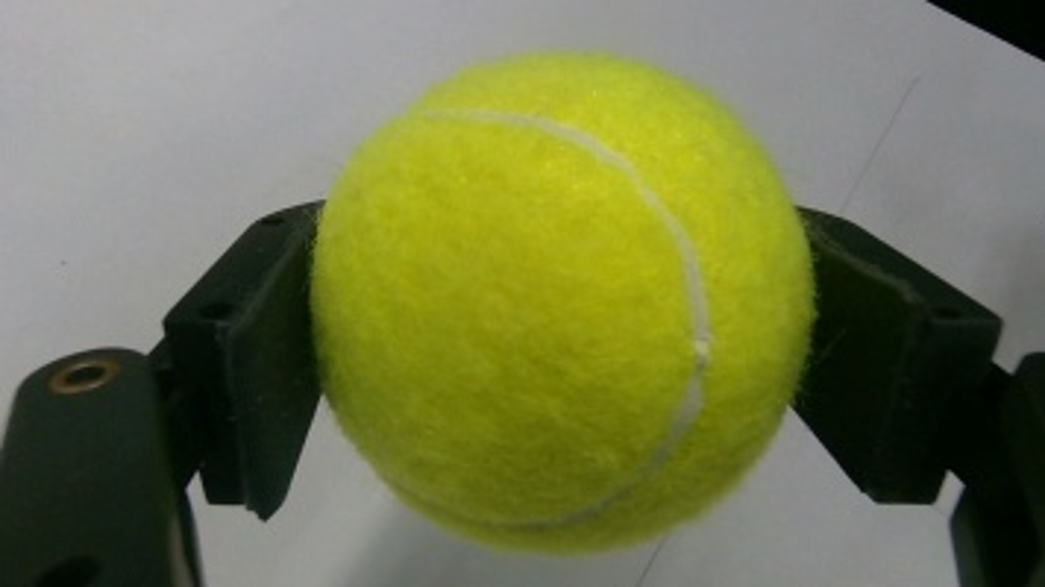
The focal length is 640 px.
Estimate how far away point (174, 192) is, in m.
0.206
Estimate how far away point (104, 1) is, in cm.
23.9
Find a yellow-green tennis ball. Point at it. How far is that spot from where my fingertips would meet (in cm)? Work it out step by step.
Where the fingertips would meet: at (532, 274), depth ≈ 10.8 cm
Yellow-green tennis ball: at (562, 283), depth ≈ 7.2 cm
Ahead = object depth - fingertip depth = 7.2 - 10.8 = -3.6 cm
Right of the fingertips ≈ 0.2 cm
Down from the fingertips ≈ 0.2 cm
Total distance = sqrt(ahead^2 + right^2 + down^2) = sqrt((-3.6)^2 + 0.2^2 + 0.2^2) = 3.6 cm
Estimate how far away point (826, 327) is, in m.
0.095
